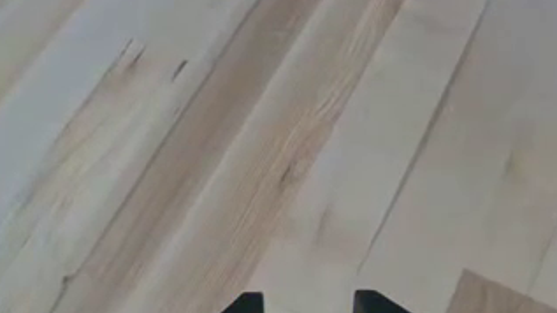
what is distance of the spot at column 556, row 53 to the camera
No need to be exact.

approx. 0.33 meters

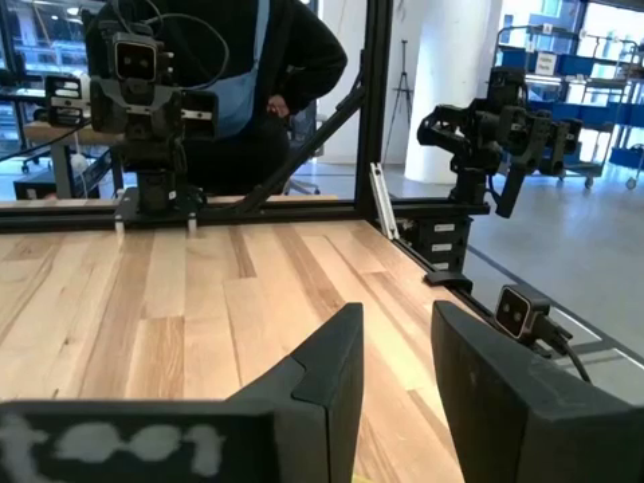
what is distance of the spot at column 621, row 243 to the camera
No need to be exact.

approx. 3.28 meters

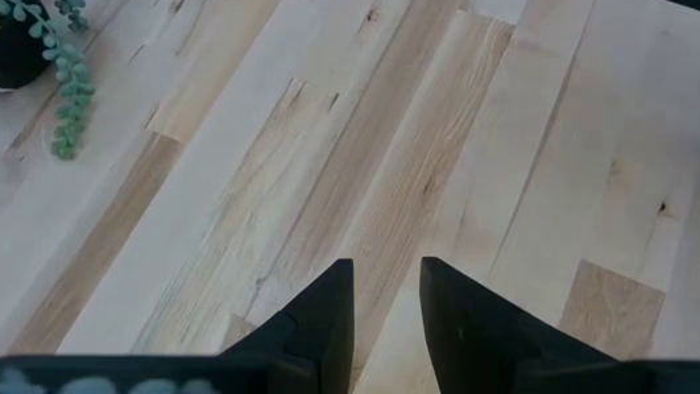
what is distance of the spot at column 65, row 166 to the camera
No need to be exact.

approx. 0.31 meters

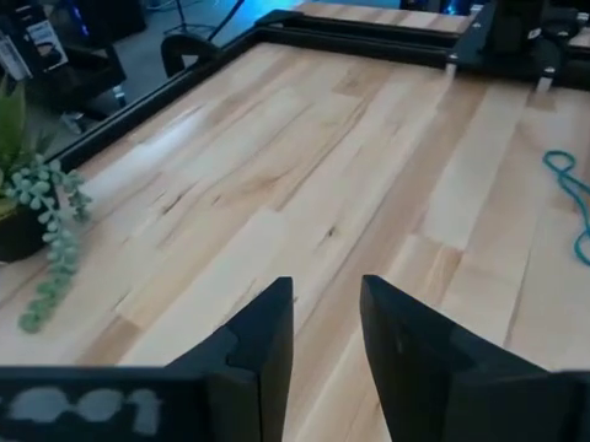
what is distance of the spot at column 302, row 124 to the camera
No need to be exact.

approx. 0.46 meters

